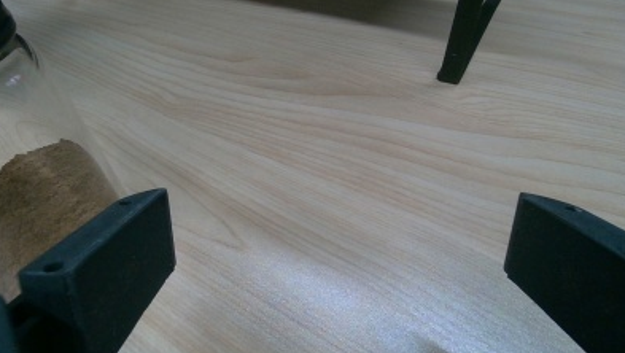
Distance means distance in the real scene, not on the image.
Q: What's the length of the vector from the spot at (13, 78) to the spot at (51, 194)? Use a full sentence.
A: The real-world distance between the spot at (13, 78) and the spot at (51, 194) is approximately 36 mm.
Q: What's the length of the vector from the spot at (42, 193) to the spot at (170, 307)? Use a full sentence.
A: The real-world distance between the spot at (42, 193) and the spot at (170, 307) is approximately 55 mm.
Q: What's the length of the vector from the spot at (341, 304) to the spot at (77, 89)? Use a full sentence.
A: The real-world distance between the spot at (341, 304) and the spot at (77, 89) is approximately 223 mm.
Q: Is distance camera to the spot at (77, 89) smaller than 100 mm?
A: no
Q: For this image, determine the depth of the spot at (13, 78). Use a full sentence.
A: The distance from the camera to the spot at (13, 78) is 82 mm.
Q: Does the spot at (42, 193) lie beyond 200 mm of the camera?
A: no
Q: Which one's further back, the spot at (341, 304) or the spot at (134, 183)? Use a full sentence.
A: Looking at the spot at (341, 304) and the spot at (134, 183), the one further back is the spot at (134, 183).
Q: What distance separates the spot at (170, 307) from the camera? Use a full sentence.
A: The z-distance from the camera to the spot at (170, 307) is 121 mm.
